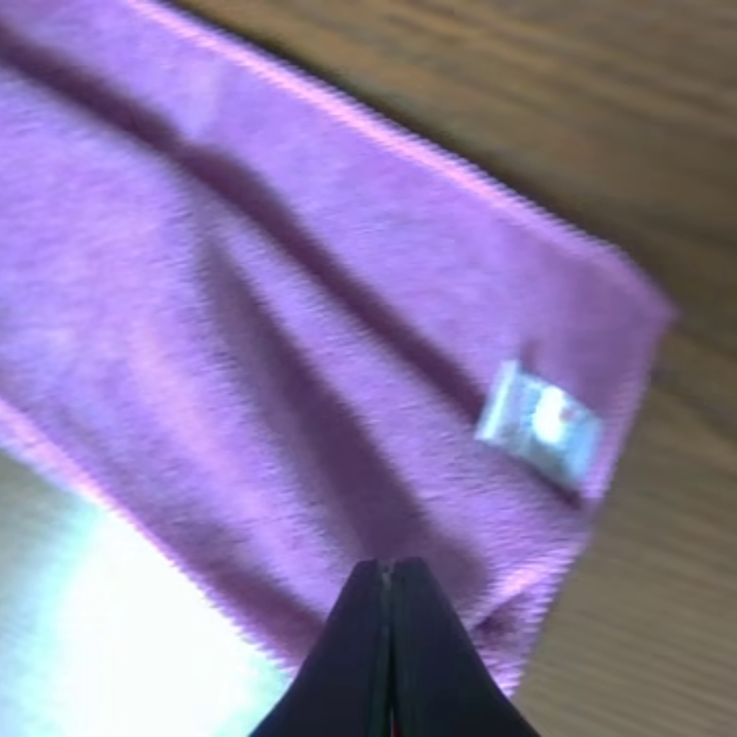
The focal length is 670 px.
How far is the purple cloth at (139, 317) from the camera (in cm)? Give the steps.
True size: about 13.1 cm
Edges: (52, 475), (280, 63)
Size in pixels = sqrt((280 - 52)^2 + (475 - 63)^2) = 471 px
Depth = focal length * true size / size in pixels = 670 * 13.1 / 471 = 18.6 cm
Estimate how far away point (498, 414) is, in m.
0.174
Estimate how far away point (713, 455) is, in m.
0.171
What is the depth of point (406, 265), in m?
0.175
